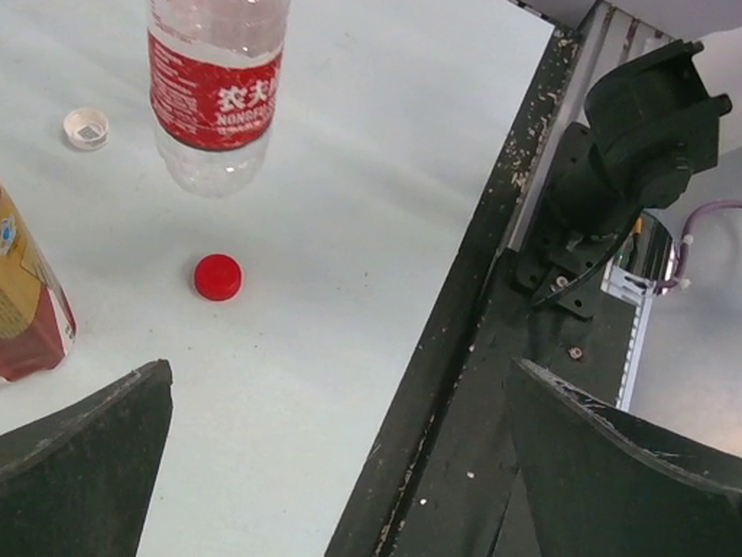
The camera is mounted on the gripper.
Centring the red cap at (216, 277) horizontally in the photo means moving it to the right.
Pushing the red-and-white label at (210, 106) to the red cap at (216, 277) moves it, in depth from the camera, farther
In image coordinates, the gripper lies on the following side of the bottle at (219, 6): right.
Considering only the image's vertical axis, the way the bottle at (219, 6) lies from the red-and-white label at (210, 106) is up.
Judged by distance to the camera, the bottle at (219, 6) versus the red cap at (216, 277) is closer.
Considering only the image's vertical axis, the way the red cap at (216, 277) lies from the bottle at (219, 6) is down.
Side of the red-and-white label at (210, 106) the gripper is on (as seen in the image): right
